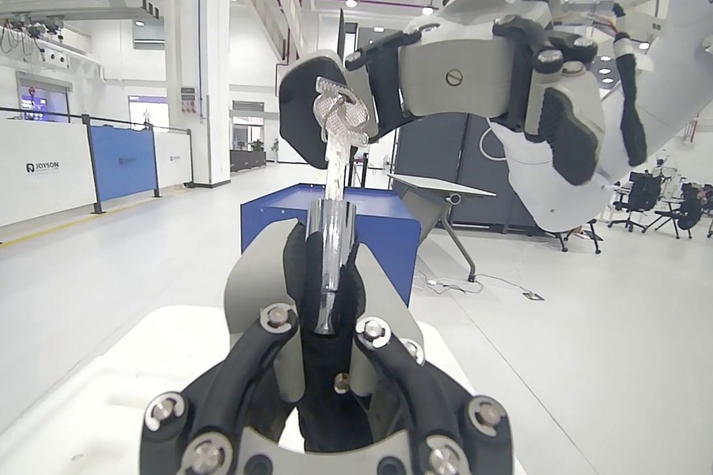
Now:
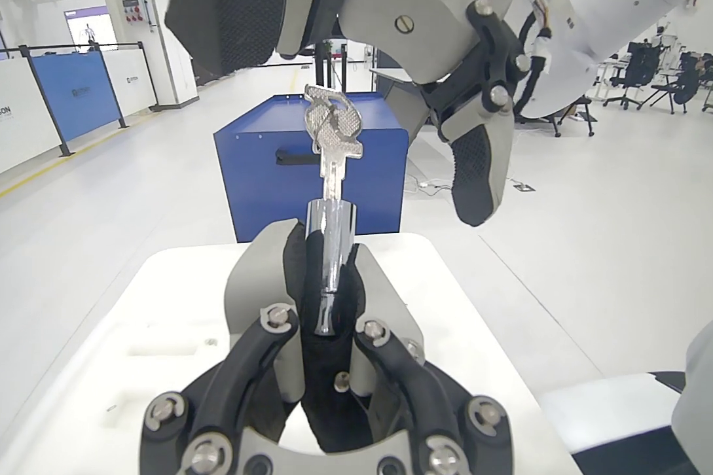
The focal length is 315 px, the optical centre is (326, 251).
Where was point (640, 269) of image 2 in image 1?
[658, 390]
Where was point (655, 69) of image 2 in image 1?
[657, 196]
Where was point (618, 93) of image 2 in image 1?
[622, 217]
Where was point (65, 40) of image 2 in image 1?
[124, 117]
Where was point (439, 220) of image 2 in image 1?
[447, 318]
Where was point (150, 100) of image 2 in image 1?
[186, 177]
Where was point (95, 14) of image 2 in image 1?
[155, 102]
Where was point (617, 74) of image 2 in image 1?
[620, 199]
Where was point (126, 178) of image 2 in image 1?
[147, 241]
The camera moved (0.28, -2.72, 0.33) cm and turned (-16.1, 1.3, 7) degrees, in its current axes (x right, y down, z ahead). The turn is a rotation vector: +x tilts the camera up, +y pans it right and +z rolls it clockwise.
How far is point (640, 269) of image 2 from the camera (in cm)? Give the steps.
In image 1: (658, 390)
Lens distortion: too large to triangulate
Estimated depth ≈ 153.2 cm
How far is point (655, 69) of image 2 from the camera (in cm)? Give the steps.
In image 1: (657, 196)
Lens distortion: too large to triangulate
Estimated depth ≈ 447.2 cm
